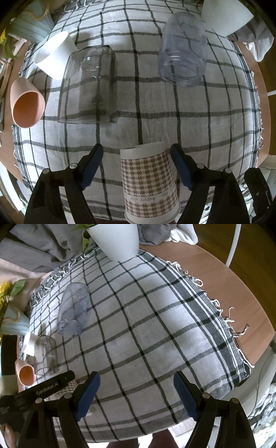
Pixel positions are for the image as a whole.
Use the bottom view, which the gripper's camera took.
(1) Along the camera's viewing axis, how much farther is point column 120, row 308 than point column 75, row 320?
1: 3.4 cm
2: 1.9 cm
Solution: 1
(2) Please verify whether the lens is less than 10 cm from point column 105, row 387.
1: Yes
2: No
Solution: 2
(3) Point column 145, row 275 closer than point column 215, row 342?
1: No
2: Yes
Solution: 1
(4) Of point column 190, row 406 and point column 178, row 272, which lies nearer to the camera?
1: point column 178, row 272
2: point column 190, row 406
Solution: 2
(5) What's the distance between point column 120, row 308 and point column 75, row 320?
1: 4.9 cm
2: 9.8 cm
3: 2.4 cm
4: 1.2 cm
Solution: 2
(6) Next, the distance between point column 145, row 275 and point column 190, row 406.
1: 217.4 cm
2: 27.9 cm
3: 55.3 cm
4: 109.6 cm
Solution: 2
